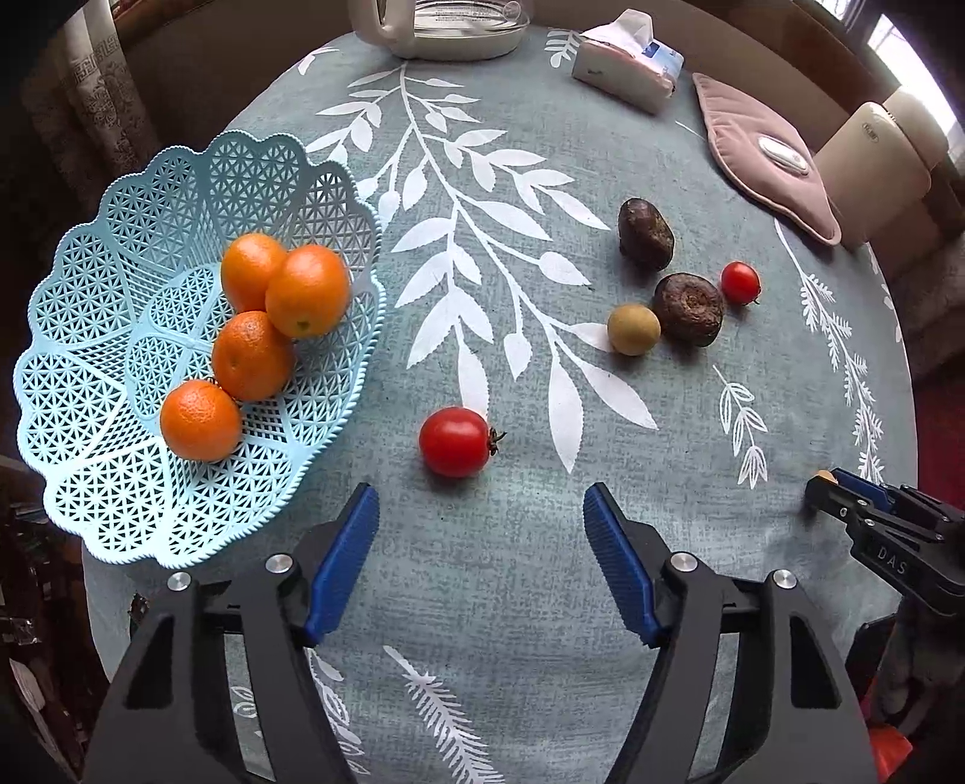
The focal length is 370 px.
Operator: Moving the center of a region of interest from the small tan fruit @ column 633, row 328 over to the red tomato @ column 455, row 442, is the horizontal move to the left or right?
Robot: left
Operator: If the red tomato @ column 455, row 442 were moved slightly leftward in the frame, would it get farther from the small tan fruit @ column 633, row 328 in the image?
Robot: yes
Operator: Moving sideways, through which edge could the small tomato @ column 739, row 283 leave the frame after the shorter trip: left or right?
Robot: right
